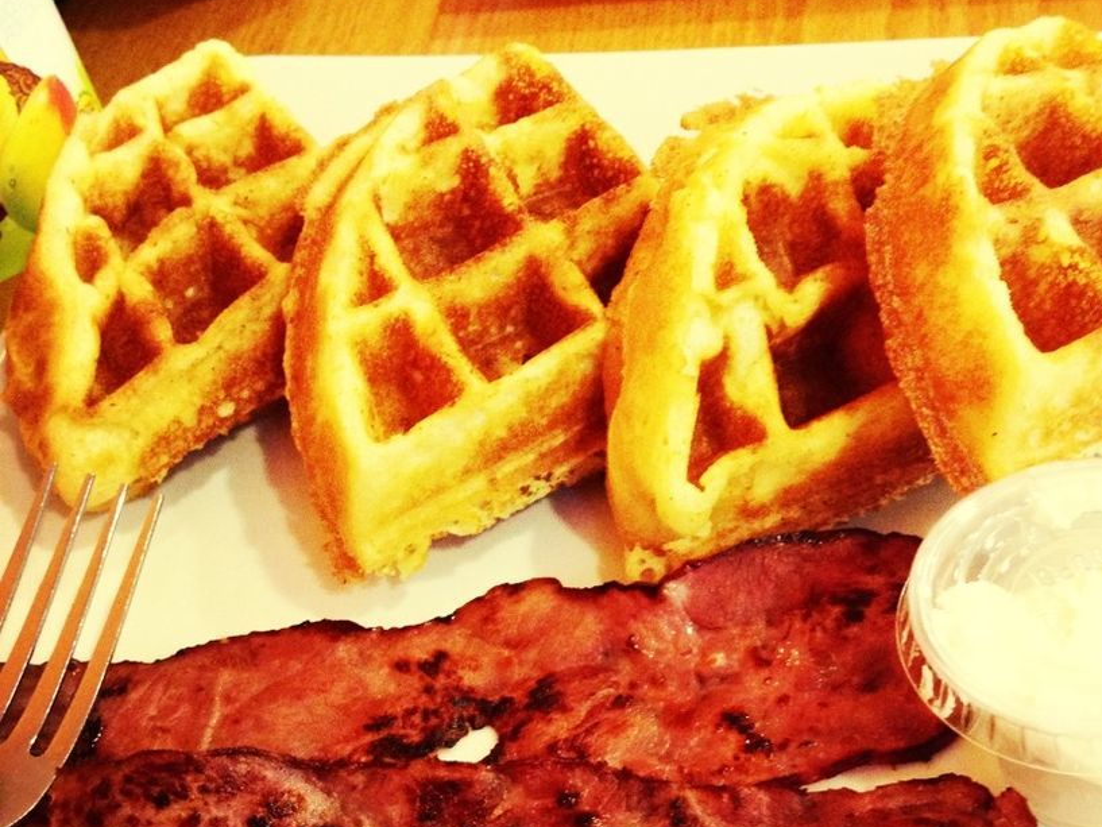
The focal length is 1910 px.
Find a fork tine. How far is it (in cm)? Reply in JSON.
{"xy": [104, 641], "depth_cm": 33.1}
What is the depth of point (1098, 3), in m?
0.463
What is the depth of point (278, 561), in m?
0.361
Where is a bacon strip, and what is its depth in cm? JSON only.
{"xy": [579, 675], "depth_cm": 32.5}
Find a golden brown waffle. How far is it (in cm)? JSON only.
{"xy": [457, 309], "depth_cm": 36.7}
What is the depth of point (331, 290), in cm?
35.5
